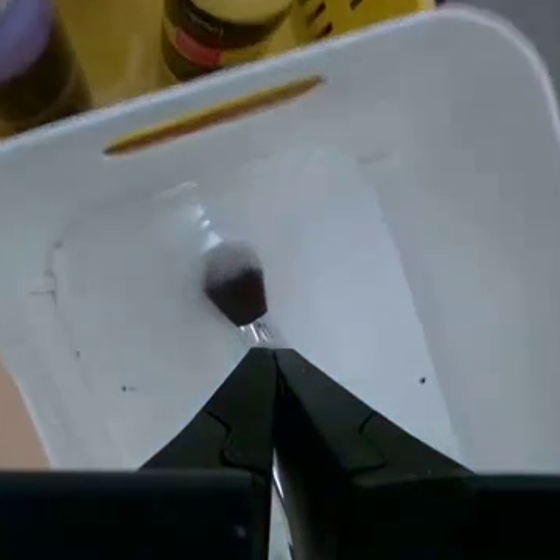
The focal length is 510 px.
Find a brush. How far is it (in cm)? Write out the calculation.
Location: (234, 271)
Edges: (215, 306), (264, 291)
Size in the image = √((264 - 215)² + (306 - 291)²) = 51 px
Actual size ≈ 1.8 cm
Depth = focal length · actual size / size in the image = 510 · 1.8 / 51 = 18.0 cm
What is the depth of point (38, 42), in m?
0.107
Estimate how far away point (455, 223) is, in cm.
15.5
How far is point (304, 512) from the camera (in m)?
0.079
